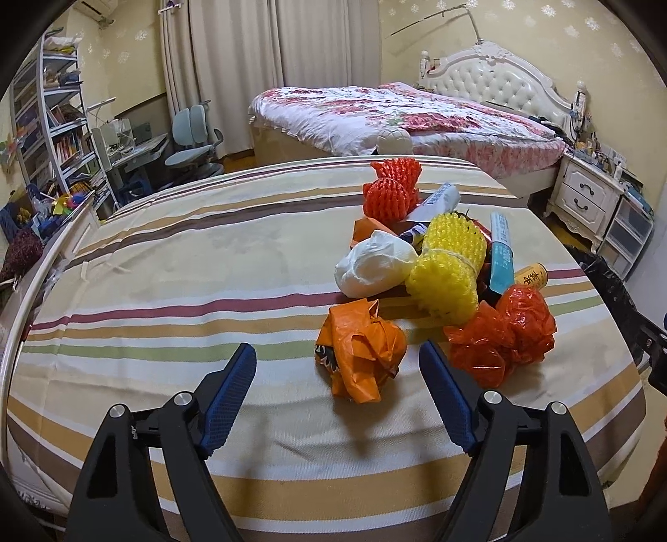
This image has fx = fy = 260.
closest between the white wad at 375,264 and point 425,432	point 425,432
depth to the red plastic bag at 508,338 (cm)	11
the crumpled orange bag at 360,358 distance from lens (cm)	11
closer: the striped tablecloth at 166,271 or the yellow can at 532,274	yellow can
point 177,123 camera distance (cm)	167
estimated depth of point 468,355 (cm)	12
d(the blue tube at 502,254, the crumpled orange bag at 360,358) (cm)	14
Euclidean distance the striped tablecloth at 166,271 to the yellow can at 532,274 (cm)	33
